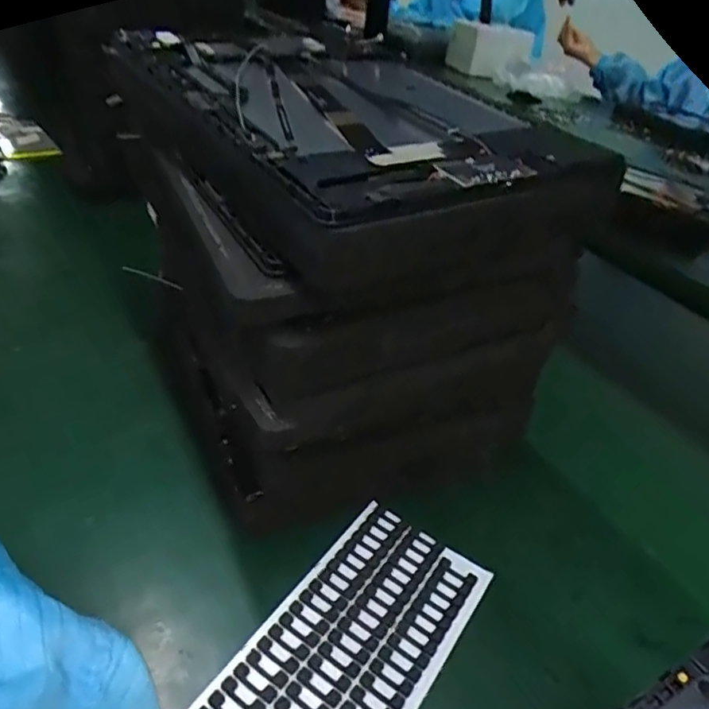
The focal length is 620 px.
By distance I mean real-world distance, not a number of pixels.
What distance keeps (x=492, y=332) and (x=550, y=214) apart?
2.19 inches

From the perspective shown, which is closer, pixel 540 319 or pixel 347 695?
pixel 347 695

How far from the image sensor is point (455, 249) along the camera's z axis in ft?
0.759

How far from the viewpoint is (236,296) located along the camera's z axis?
0.219 metres

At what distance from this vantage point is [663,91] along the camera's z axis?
1.456 meters

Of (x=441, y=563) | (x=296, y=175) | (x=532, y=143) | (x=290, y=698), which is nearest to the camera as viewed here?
(x=296, y=175)

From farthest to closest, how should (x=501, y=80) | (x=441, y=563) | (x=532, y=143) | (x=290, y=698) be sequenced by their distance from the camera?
(x=501, y=80), (x=441, y=563), (x=532, y=143), (x=290, y=698)

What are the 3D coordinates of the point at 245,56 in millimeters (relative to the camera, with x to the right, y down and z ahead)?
(-59, -162, 336)

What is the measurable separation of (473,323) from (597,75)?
5.025 ft

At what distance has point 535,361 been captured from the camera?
31.0 cm

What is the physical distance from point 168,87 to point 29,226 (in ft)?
1.367

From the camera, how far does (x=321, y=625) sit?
0.265 meters

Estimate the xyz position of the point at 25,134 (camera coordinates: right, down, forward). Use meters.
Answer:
(-0.358, -0.240, 0.674)

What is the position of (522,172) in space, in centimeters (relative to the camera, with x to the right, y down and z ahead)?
(6.4, -6.9, 23.4)

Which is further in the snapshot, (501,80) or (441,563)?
(501,80)

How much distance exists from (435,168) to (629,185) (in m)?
0.619

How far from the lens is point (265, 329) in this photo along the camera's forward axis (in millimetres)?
230

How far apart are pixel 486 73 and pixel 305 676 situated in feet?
4.686

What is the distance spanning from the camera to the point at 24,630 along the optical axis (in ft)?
0.556

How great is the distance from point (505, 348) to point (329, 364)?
9.4 centimetres

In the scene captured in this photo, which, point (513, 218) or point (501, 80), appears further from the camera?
point (501, 80)

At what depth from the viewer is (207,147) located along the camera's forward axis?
10.55 inches

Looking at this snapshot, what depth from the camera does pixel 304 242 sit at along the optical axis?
20.7 cm
